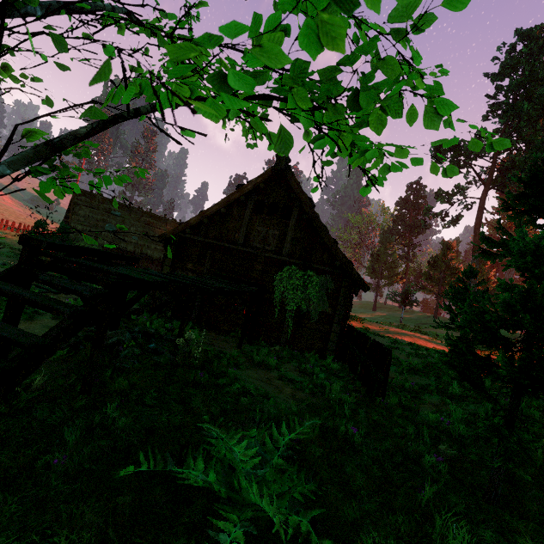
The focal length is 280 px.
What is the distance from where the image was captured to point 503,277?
64.6 metres

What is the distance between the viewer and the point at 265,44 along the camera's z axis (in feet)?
2.47

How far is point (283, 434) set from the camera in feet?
8.63

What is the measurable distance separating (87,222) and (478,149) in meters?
30.6

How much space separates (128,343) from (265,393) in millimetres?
2841

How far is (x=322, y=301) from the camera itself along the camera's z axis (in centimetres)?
1140

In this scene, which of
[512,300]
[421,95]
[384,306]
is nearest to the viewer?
[421,95]

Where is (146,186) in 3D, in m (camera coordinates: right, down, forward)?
(-34.70, -23.40, 75.67)

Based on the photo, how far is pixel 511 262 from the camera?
11.6ft

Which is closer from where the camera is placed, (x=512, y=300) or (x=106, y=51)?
(x=106, y=51)

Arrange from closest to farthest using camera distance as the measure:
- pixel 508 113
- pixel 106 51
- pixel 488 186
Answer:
pixel 106 51, pixel 508 113, pixel 488 186

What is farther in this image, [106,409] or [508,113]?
[508,113]

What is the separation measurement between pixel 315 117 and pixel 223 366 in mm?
4672

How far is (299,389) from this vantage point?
5.94m

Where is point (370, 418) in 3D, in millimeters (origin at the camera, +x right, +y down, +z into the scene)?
(1709, 2538, 4784)

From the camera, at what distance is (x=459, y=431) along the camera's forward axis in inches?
196

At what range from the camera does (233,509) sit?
2.19 metres

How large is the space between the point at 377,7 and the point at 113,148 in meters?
90.0

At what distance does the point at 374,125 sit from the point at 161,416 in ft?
12.1

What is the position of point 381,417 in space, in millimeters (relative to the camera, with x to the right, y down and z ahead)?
(1973, 2637, 5000)

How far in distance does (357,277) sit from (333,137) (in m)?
10.3

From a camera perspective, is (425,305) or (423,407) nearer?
(423,407)

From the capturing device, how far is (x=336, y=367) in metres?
8.90
